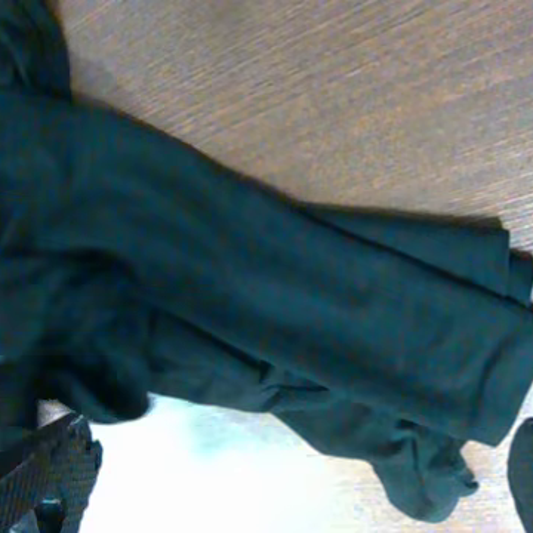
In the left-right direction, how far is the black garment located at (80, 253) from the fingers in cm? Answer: 17.4 left
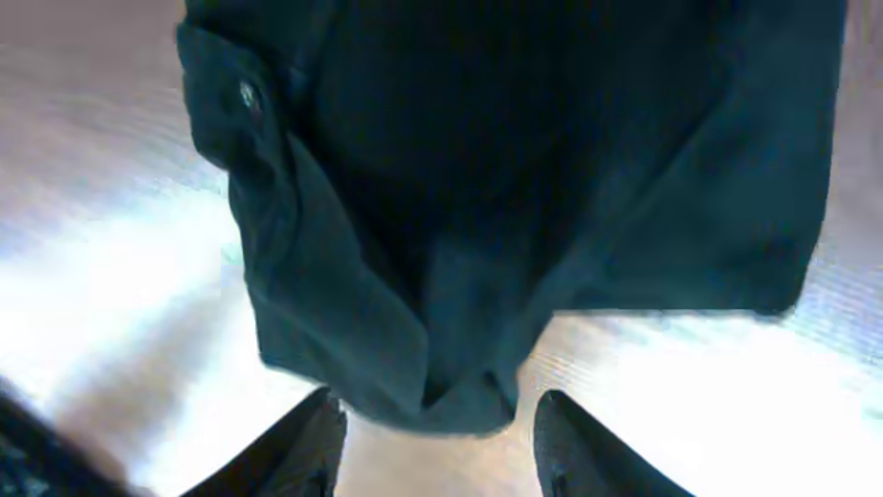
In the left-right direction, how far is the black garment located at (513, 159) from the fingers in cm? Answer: 2.8 right
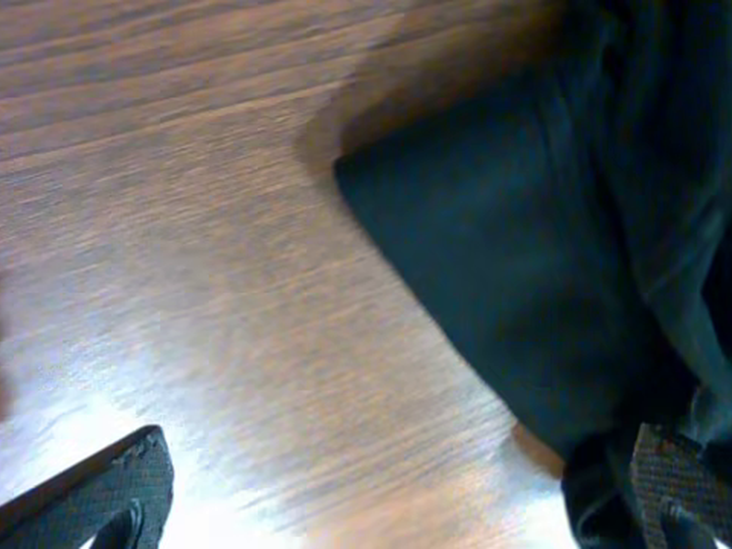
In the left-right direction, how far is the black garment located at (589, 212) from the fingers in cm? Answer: 6.0 right
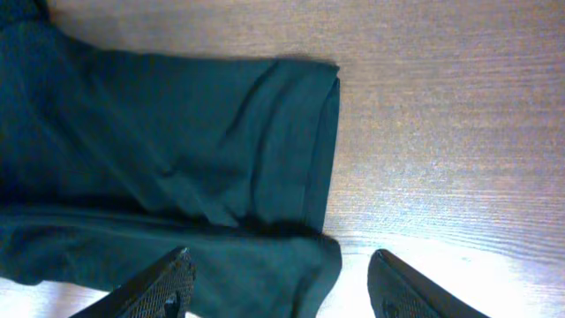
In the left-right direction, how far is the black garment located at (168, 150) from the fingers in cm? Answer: 12.9 left
